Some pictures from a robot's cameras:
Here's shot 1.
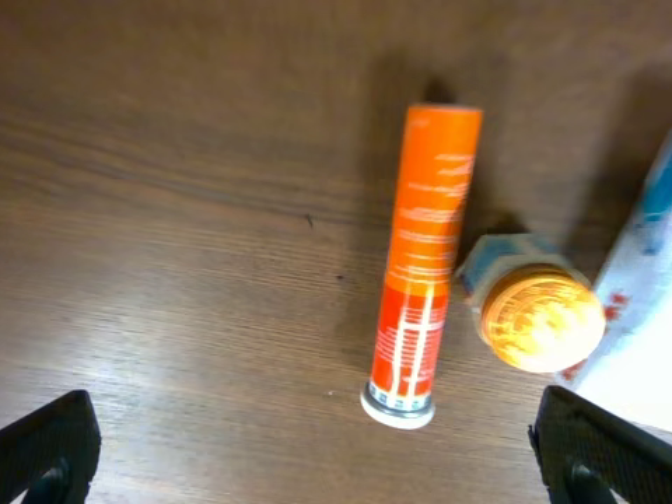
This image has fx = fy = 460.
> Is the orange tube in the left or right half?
right
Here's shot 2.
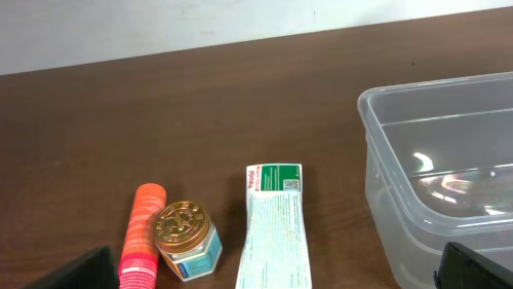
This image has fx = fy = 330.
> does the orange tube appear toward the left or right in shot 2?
left
